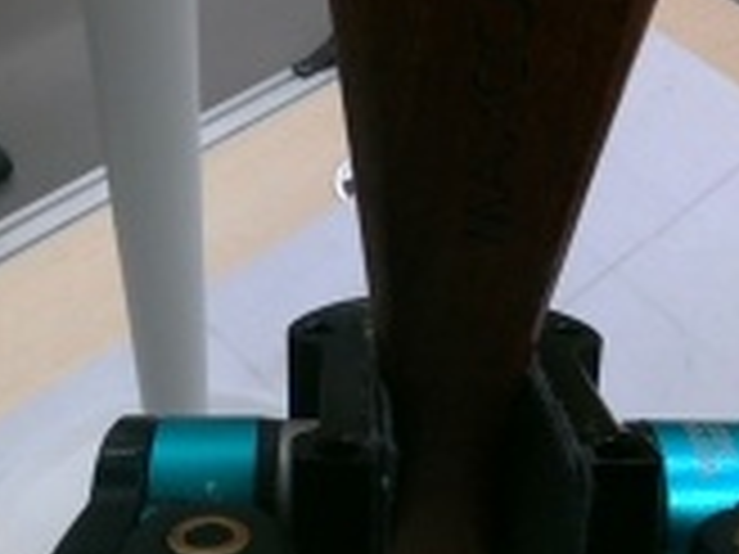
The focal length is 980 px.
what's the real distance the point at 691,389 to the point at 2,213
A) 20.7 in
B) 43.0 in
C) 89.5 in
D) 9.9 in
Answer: B) 43.0 in
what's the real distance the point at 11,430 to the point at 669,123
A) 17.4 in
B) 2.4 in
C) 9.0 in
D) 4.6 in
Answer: A) 17.4 in
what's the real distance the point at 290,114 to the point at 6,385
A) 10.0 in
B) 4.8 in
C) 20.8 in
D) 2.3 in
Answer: A) 10.0 in
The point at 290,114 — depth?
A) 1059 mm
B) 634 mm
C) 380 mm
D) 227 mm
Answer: B) 634 mm
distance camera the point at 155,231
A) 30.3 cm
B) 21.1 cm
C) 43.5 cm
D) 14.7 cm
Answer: B) 21.1 cm
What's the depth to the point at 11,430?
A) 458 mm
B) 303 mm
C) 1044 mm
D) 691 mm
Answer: A) 458 mm
